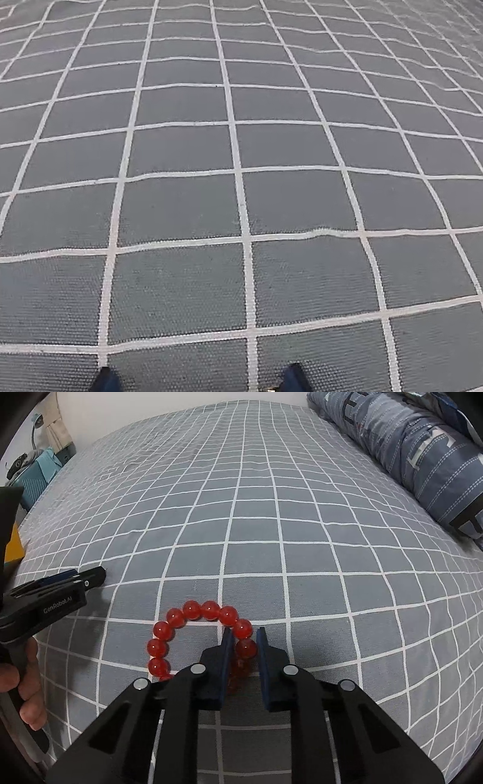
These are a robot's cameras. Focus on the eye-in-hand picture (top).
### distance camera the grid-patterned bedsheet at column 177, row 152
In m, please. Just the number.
0.181

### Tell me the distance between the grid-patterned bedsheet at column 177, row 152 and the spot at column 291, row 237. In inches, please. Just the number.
2.6

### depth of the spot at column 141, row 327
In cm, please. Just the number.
11.8

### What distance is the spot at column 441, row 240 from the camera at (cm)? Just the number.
16.2

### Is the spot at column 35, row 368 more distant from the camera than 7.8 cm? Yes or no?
Yes

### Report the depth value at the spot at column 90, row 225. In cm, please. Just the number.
14.6

